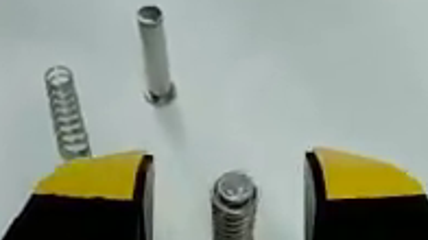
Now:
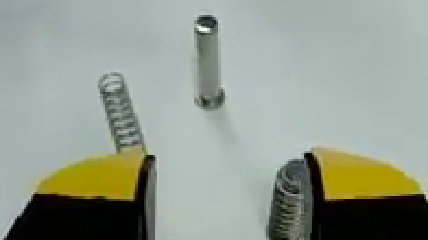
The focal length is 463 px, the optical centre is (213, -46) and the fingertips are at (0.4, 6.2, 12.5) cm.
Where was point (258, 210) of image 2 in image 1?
[209, 216]
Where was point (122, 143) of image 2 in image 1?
[65, 140]
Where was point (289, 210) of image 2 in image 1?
[235, 221]
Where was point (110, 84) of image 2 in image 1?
[56, 77]
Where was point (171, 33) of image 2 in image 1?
[124, 23]
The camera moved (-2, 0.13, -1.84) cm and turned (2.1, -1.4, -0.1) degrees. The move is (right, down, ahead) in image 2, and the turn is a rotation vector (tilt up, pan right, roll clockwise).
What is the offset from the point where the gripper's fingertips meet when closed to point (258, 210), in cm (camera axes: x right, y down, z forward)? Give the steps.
Same point in image 1: (209, 216)
Lens distortion: too large to triangulate
Depth by eye ≈ 19.1 cm
Right of the camera ≈ 2.1 cm
Down from the camera ≈ 11.9 cm
Offset = (right, down, depth) - fingertips = (2.1, 11.9, 19.1) - (0.4, 6.2, 12.5) = (1.7, 5.7, 6.6) cm
Would the fingertips close on that exact spot? no
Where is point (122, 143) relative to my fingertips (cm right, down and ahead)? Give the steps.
Same point in image 1: (65, 140)
Lens distortion: too large to triangulate
Depth by eye ≈ 22.3 cm
Right of the camera ≈ -4.7 cm
Down from the camera ≈ 9.8 cm
Offset = (right, down, depth) - fingertips = (-4.7, 9.8, 22.3) - (0.4, 6.2, 12.5) = (-5.1, 3.6, 9.8) cm
Would the fingertips close on that exact spot? no
